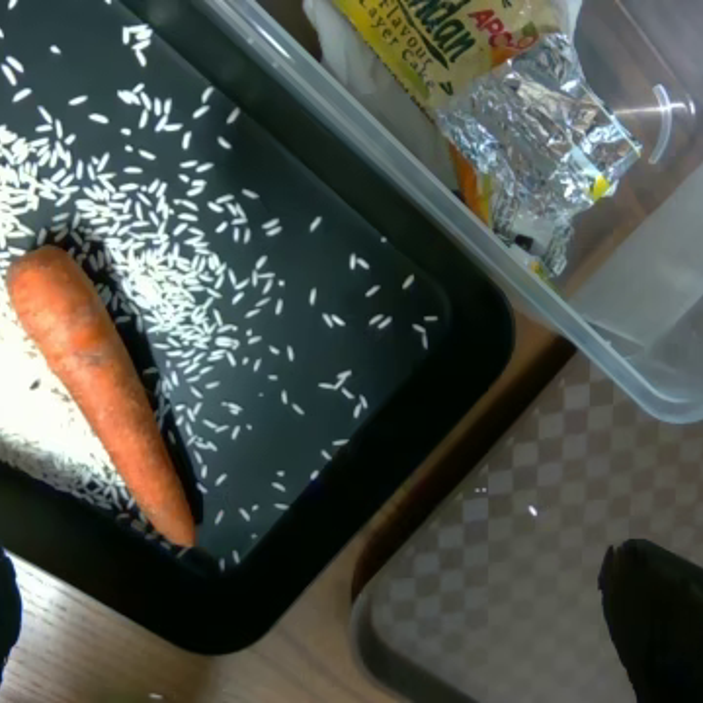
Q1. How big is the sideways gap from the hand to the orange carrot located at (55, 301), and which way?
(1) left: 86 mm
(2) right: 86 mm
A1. 1

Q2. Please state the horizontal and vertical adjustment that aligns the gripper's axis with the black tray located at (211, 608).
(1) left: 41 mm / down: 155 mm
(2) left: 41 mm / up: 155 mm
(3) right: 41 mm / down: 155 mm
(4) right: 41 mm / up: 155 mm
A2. 1

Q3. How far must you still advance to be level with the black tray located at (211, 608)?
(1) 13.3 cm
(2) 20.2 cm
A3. 1

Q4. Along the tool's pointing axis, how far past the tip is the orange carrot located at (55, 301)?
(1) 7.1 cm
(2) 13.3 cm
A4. 2

